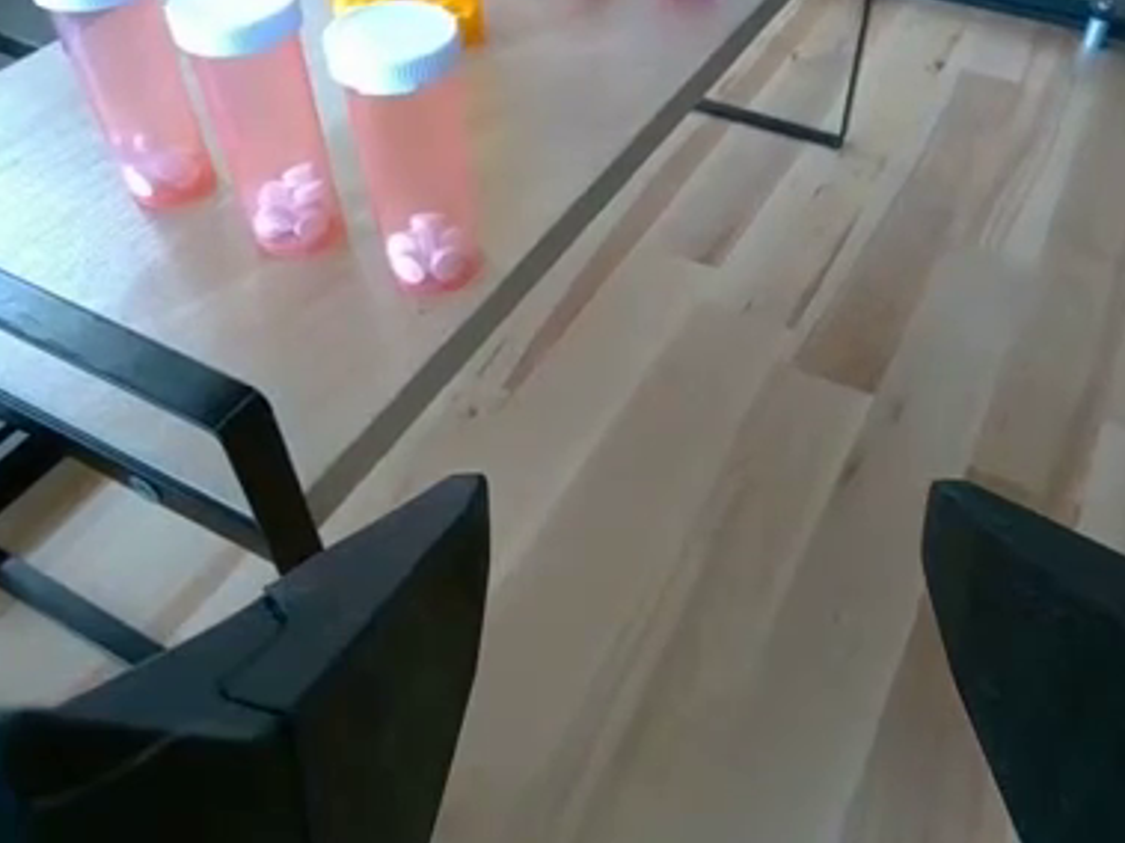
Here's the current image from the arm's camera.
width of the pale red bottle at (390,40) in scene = 23 mm
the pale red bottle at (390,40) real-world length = 64 mm
